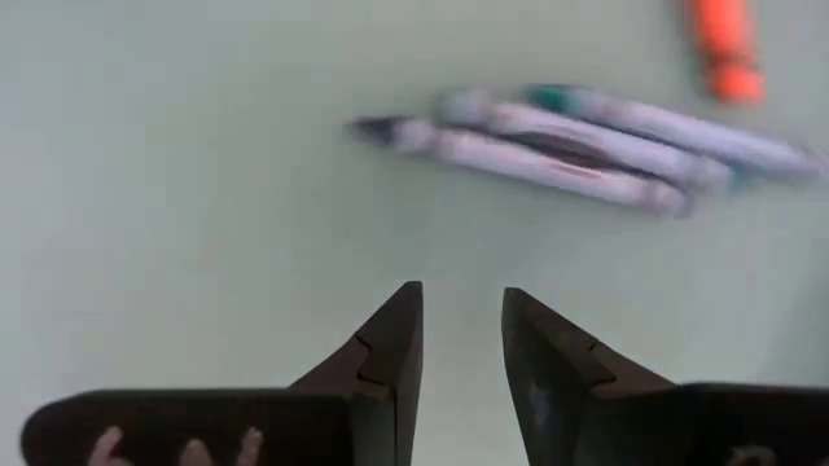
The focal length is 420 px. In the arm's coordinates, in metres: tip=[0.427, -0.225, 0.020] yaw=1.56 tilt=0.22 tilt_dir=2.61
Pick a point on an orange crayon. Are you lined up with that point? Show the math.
Orange crayon: at (722, 47)
Going straight down, the gripper lands at: (444, 291)
Error right in the picture ≈ 0.073 m
Error up in the picture ≈ 0.067 m
Picture right, in the arm's axes = (cos(yaw), sin(yaw)) = (cos(1.56), sin(1.56)) = (0.011, 1.000)
Picture up, in the arm's axes = (-sin(yaw), cos(yaw)) = (-1.000, 0.011)
Move = error right × picture right + error up × picture up = 0.073 × (0.011, 1.000) + 0.067 × (-1.000, 0.011) = (-0.066, 0.074) m
Target = tip + move = (0.427, -0.225) + (-0.066, 0.074) = (0.361, -0.151) m
Length of the move = √((-0.066)² + 0.074²) = 0.099 m
Lined up (within 0.02 m)? 0.099 ≥ 0.02, so no
